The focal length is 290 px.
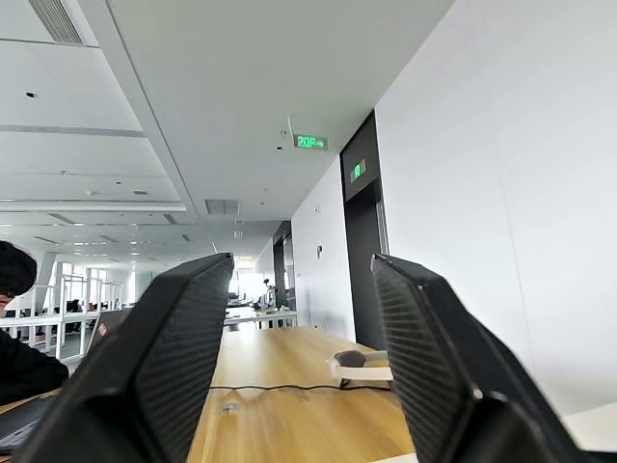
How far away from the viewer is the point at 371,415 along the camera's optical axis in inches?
22.17

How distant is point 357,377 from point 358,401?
5.3cm

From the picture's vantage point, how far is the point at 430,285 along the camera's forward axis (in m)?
0.068

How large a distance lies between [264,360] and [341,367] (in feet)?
1.279

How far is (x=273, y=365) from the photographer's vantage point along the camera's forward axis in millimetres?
946

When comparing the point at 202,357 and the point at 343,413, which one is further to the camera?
the point at 343,413

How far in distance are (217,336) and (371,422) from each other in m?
0.552

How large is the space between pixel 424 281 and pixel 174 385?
0.198 ft

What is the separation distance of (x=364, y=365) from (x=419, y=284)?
709mm

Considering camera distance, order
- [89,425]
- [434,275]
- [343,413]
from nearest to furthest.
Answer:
[89,425], [434,275], [343,413]

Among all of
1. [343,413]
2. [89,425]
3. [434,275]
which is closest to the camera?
[89,425]

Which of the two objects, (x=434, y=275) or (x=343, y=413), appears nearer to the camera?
(x=434, y=275)

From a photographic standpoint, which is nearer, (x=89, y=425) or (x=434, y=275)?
(x=89, y=425)

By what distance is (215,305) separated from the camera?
8.6cm

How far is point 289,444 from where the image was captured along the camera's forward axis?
47.3 cm

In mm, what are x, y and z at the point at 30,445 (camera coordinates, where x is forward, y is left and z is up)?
(42, 41, -29)

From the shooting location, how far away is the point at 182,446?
67 millimetres

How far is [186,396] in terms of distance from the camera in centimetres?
6.9

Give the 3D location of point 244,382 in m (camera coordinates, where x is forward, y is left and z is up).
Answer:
(0.798, 0.180, -0.368)

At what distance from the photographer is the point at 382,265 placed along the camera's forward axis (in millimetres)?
89

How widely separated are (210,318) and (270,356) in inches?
41.02

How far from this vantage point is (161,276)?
70mm

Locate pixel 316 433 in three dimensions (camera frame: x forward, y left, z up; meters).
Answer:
(0.505, -0.011, -0.321)
